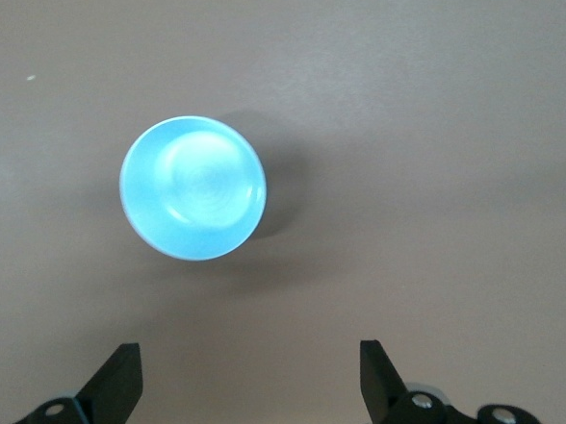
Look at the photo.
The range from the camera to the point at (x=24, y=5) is 321 mm.
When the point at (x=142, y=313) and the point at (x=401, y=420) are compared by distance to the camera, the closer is the point at (x=401, y=420).
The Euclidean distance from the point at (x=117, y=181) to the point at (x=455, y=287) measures 344 mm.
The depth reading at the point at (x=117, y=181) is 353 mm.
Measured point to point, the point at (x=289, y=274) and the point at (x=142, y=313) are 159 mm apart.
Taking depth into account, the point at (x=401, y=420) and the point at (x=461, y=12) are 330 mm apart.
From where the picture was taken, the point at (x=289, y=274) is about 369 mm away.
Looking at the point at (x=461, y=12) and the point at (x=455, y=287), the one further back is the point at (x=455, y=287).
